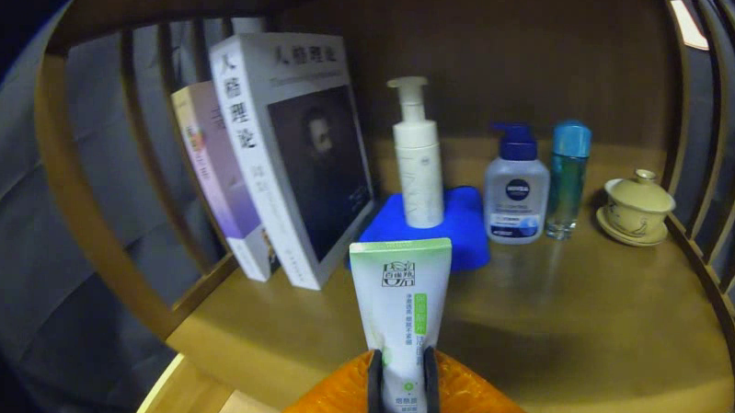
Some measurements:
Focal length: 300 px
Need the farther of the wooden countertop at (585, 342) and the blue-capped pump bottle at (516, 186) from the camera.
the blue-capped pump bottle
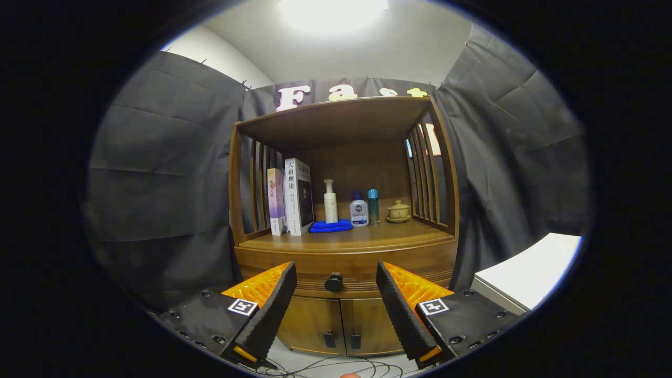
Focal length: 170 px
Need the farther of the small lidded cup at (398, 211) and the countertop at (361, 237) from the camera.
the small lidded cup
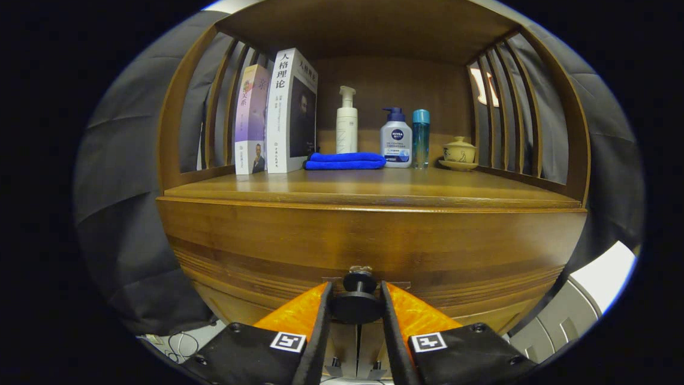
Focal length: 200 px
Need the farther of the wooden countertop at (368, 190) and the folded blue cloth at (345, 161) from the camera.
the folded blue cloth
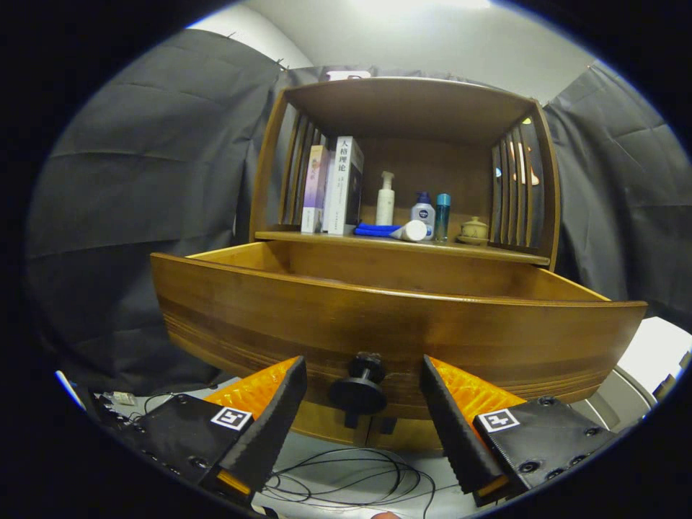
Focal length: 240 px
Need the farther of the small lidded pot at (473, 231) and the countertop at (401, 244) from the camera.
the small lidded pot
